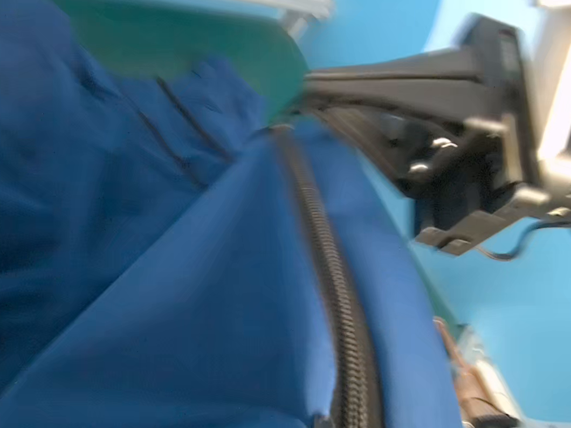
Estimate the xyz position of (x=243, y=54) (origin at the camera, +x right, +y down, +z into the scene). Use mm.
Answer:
(-70, -256, 642)

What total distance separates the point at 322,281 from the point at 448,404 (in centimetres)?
6.0

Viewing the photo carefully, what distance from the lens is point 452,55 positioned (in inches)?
6.60

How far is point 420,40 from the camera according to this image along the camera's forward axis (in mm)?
640

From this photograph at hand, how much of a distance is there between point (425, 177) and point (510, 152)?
44 mm

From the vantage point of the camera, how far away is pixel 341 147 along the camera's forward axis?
0.187 metres

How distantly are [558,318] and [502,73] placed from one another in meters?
0.653

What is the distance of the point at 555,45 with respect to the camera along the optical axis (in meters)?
0.120

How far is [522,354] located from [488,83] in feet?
2.345

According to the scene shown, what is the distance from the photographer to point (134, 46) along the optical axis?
0.500 m

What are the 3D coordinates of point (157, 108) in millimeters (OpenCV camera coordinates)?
(-160, -123, 470)

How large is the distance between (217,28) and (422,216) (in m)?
0.553

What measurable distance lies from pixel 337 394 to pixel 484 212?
10.9 centimetres

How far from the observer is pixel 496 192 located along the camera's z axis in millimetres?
156

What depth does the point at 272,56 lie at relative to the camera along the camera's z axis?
2.271ft

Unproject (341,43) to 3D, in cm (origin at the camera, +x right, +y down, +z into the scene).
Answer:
(11.5, -31.7, 73.2)

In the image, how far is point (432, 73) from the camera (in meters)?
0.163

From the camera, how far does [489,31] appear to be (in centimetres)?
17.1
